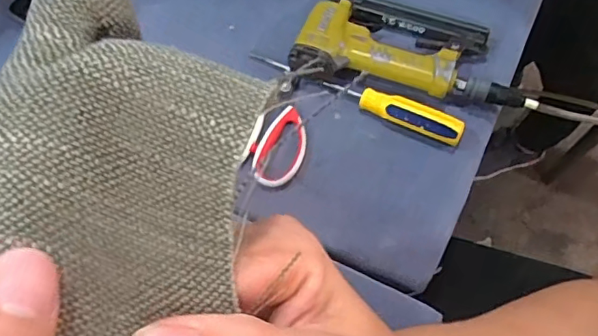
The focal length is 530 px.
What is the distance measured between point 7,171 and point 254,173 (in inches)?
16.17

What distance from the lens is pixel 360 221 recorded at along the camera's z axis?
544 millimetres

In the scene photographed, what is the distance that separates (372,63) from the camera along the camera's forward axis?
578 mm

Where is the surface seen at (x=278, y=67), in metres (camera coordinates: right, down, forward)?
(-0.023, -0.117, 0.618)

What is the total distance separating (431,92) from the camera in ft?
1.892

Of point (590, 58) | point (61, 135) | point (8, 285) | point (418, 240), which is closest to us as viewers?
point (8, 285)

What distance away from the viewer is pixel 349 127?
0.586m

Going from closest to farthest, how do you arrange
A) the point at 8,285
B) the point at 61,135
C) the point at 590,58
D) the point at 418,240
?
the point at 8,285
the point at 61,135
the point at 418,240
the point at 590,58

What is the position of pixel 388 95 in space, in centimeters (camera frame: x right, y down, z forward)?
(9.6, -7.8, 57.1)

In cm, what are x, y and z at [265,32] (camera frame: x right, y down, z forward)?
(-3.9, -16.2, 63.6)

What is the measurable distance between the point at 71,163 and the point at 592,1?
767mm

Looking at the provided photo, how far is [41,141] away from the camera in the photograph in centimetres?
14.7

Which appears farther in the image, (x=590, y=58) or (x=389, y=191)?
(x=590, y=58)

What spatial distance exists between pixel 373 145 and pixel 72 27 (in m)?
0.435

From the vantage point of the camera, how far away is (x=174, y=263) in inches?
6.29

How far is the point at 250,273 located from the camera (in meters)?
0.178

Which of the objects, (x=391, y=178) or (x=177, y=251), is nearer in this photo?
(x=177, y=251)

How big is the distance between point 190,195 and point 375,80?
45.4 cm

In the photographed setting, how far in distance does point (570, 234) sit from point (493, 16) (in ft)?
2.875

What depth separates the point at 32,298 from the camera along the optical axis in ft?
0.413

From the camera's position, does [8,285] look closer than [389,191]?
Yes

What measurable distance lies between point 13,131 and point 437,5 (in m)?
0.592

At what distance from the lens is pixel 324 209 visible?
0.548 m
